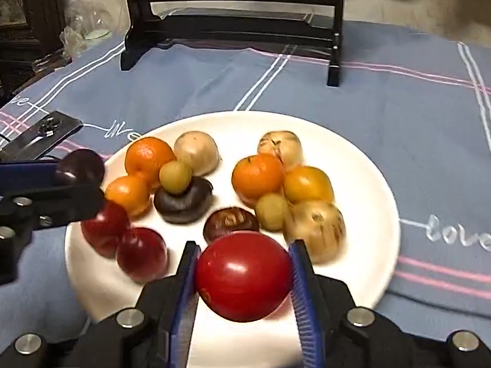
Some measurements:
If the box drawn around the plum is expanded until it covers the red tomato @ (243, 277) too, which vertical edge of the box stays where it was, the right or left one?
left
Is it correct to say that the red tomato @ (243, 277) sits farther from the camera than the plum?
no
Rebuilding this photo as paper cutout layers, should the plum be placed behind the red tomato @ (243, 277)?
yes
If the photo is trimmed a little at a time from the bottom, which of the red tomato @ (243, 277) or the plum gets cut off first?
the red tomato
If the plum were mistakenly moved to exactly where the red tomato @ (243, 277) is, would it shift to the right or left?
right
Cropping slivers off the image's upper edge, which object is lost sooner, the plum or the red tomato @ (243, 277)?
the plum
